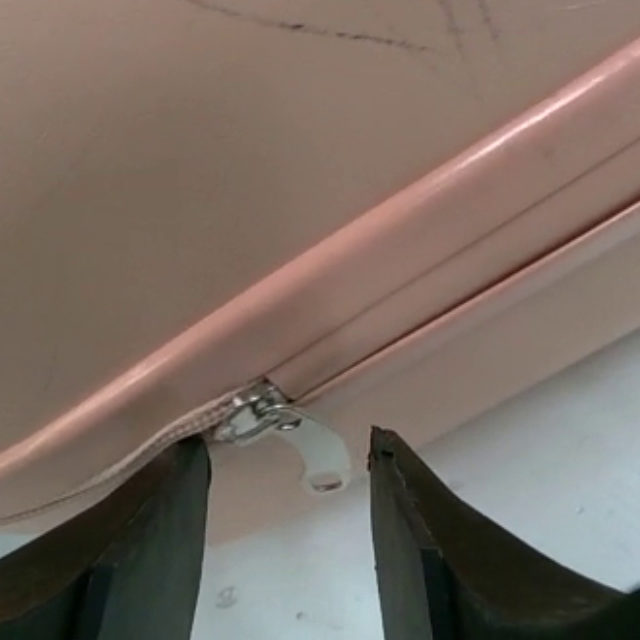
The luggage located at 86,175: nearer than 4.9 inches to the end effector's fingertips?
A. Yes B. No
A. Yes
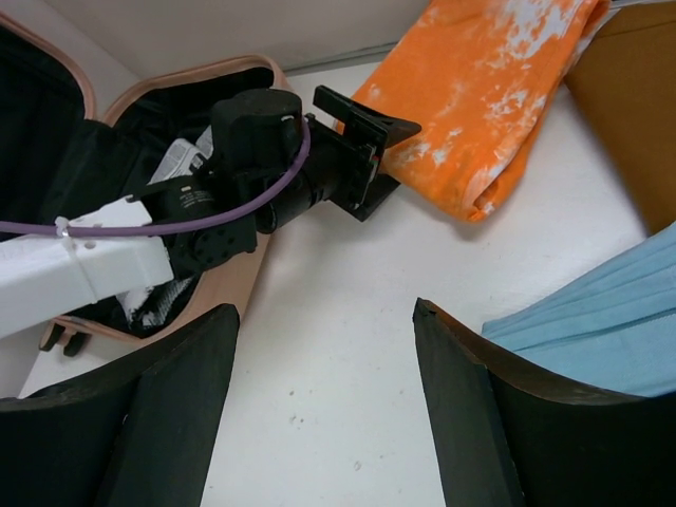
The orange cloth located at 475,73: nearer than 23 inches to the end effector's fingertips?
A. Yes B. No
A. Yes
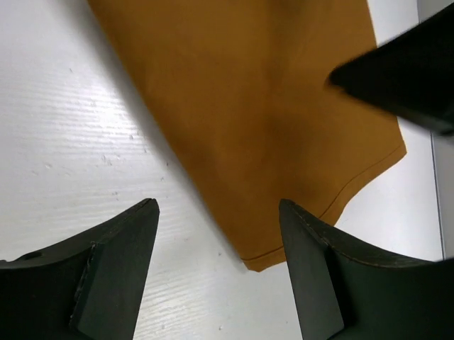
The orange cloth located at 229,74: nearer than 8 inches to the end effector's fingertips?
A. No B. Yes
B. Yes
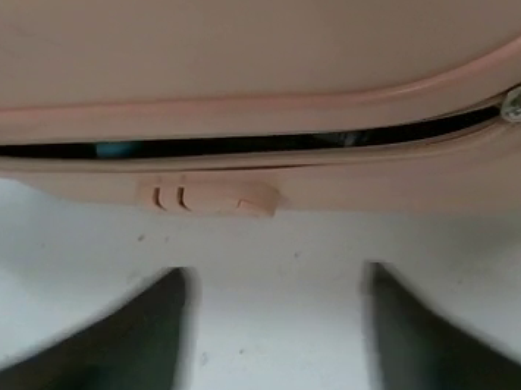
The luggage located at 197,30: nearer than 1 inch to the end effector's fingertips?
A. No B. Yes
A. No
